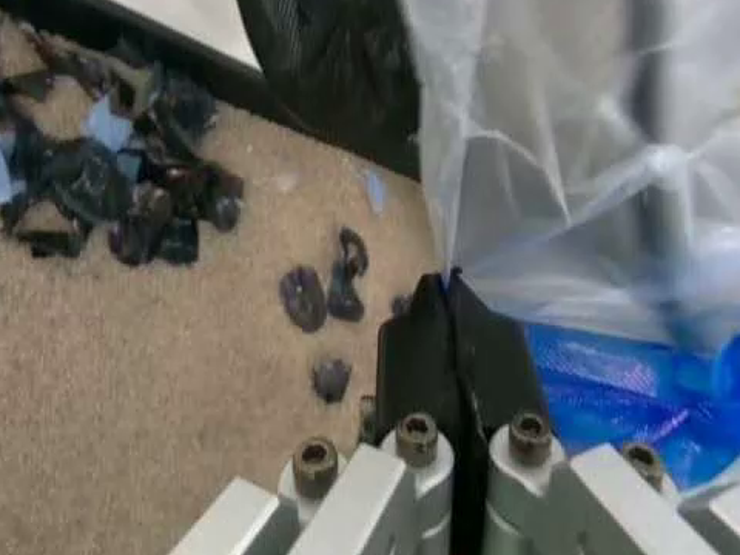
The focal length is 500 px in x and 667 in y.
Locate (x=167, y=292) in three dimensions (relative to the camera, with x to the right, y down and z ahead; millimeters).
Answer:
(-187, 11, 474)

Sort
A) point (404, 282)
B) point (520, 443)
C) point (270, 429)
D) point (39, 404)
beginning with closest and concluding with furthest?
point (520, 443) < point (39, 404) < point (270, 429) < point (404, 282)

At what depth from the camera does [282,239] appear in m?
0.590

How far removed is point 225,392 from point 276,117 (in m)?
0.265

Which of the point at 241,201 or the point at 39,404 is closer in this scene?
the point at 39,404

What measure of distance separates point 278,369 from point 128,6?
0.292m

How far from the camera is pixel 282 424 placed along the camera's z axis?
0.515 meters

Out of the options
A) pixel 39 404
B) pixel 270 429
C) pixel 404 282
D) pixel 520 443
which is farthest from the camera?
pixel 404 282

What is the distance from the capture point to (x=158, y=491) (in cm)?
42.3

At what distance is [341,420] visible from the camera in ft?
1.860

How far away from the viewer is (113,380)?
0.425m

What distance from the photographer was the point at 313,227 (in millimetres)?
631

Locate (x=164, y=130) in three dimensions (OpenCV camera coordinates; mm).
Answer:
(-202, -108, 509)

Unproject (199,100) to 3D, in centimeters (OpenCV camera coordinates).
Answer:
(-17.9, -13.9, 54.5)

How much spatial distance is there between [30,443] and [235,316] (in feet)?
0.622

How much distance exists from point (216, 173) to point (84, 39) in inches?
5.67

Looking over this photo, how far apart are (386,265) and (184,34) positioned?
330mm

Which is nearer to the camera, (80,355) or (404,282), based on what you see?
(80,355)

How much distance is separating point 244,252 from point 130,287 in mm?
125

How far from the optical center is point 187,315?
48.2 centimetres

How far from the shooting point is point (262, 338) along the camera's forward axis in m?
0.531

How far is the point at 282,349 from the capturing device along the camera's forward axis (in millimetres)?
545

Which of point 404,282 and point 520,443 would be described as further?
point 404,282
